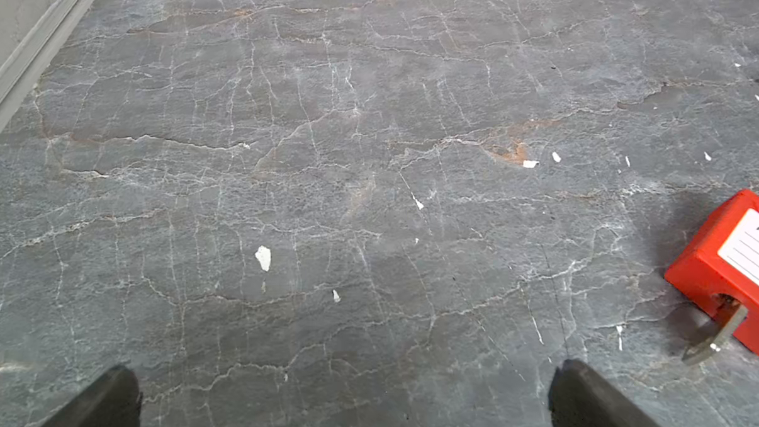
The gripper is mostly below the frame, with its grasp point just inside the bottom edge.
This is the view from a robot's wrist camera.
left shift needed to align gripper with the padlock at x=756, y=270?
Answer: No
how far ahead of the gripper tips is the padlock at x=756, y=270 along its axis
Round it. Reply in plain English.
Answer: The fingertips would draw level with the padlock at x=756, y=270 after a forward move of 5 centimeters.
